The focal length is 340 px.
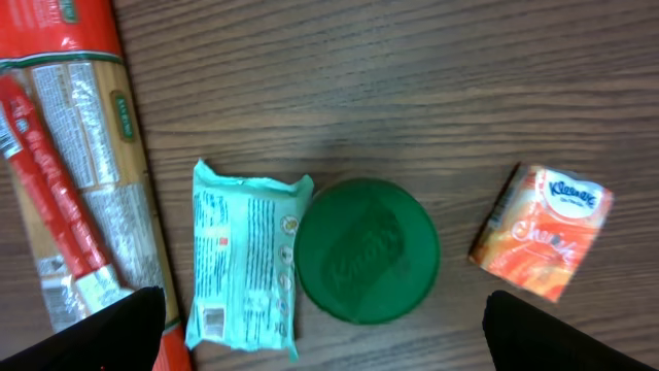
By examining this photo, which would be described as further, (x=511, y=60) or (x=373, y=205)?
(x=511, y=60)

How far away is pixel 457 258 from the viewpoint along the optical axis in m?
0.229

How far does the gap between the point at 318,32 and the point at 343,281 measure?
0.165m

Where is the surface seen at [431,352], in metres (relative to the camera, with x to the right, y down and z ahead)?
(0.075, 0.119, 0.235)

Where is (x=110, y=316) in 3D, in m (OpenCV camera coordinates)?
(-0.048, 0.030, 0.074)

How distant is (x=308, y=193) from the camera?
0.212 metres

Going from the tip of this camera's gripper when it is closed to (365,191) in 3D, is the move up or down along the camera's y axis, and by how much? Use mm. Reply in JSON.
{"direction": "up", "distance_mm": 32}

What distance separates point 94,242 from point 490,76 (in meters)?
0.269

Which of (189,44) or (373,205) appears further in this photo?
(189,44)

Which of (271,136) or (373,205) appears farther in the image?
(271,136)

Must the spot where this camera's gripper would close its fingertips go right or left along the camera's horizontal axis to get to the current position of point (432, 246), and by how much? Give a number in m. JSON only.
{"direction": "right", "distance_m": 0.044}

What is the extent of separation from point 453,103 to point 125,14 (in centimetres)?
23.0

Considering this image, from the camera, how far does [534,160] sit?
221mm

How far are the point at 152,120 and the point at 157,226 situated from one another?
73 millimetres

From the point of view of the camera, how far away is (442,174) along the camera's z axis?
22.5cm

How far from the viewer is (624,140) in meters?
0.217

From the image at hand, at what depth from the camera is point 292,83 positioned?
224 mm

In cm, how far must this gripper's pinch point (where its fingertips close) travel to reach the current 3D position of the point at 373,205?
5.1

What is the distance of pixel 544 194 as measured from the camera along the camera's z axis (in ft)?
0.644

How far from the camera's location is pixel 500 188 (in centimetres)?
22.4

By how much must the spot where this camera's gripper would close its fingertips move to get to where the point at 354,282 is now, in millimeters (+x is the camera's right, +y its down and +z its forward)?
(11, 4, 37)

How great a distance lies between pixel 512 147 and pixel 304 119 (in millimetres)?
140

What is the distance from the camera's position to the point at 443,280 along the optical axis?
231mm

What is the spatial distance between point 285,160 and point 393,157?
0.073 metres

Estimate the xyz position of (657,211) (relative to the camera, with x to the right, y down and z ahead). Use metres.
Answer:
(0.220, 0.018, 0.220)
